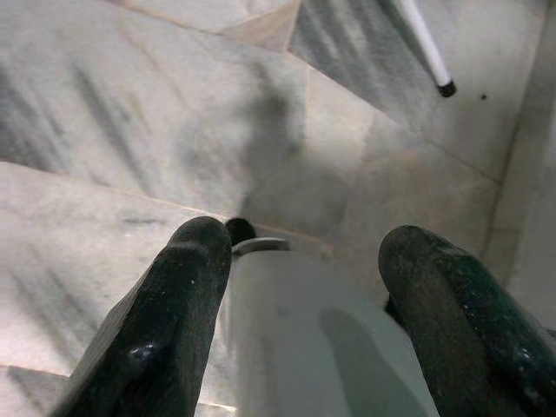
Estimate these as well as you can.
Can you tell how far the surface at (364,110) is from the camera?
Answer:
Roughly 66.6cm.
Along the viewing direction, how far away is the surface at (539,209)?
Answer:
It's roughly 62.3cm from the lens.
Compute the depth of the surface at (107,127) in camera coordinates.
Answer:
I'd say 60.5cm.
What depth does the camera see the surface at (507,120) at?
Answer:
Somewhere near 72.0cm.
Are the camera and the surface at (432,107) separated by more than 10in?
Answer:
Yes
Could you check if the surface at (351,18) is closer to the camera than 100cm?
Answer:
Yes
